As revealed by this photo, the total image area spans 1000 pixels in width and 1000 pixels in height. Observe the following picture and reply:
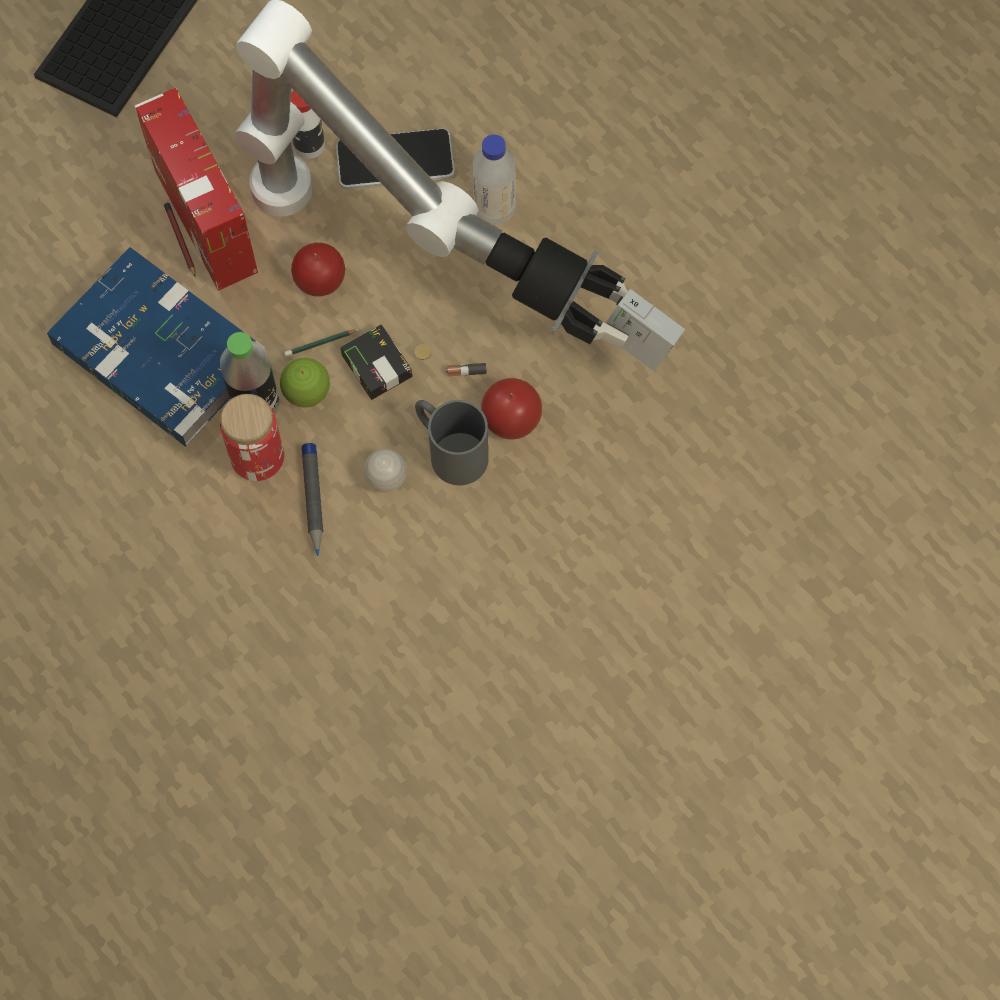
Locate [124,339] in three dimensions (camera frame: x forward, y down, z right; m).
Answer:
(2.764, -0.205, -0.479)

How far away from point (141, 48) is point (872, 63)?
3.259 ft

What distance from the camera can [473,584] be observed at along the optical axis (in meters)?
2.68

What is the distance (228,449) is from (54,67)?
648 mm

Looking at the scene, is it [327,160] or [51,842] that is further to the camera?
[327,160]

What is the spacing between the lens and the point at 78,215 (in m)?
2.87

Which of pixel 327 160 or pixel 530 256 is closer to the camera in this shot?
pixel 530 256

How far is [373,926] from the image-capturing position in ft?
8.28

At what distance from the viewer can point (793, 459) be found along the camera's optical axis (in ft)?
8.97

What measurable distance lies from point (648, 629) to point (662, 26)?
867 millimetres

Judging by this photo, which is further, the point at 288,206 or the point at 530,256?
the point at 288,206

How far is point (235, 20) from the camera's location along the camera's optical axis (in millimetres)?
2975

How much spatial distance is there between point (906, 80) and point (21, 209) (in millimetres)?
1201

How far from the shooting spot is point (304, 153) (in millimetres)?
2883

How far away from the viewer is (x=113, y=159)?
2897mm

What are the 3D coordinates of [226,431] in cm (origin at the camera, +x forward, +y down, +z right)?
(261.2, -8.3, -33.0)

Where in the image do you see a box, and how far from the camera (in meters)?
(376,362), 2.758 meters

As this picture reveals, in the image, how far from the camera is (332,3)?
2.98 m
